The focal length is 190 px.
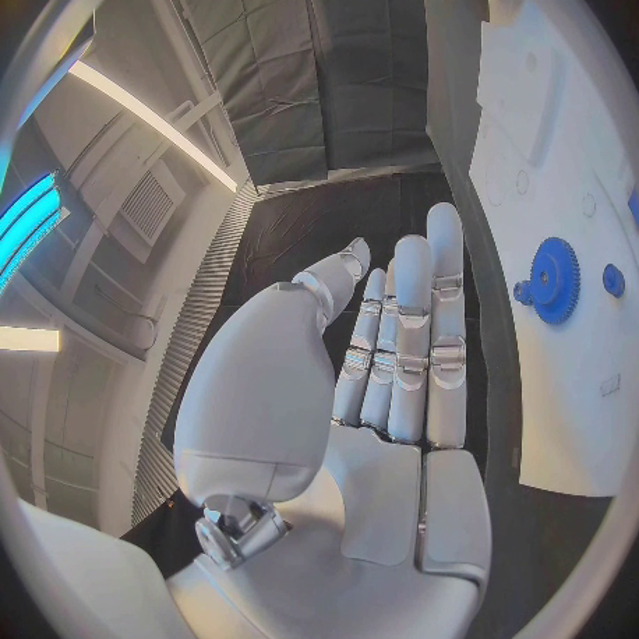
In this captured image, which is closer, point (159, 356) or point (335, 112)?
point (335, 112)

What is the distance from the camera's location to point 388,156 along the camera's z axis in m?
1.045

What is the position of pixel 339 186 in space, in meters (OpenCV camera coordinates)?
(0.139, -0.741, 1.198)

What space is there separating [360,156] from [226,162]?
2374mm

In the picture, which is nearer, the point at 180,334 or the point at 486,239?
the point at 486,239

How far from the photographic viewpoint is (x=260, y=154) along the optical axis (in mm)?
1155

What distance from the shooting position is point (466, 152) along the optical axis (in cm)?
22.9

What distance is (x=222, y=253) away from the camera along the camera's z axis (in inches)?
54.28

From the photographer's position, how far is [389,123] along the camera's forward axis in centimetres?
87.0

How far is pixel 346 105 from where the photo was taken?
843 mm

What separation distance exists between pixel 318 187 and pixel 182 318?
128.5cm

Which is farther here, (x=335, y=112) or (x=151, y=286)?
(x=151, y=286)

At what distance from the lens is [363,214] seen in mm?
1013

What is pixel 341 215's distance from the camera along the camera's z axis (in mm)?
1068

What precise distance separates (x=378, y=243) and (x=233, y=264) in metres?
0.972

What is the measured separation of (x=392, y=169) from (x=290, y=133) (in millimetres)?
718

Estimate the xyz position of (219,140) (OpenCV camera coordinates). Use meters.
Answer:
(-1.559, -2.219, 2.215)
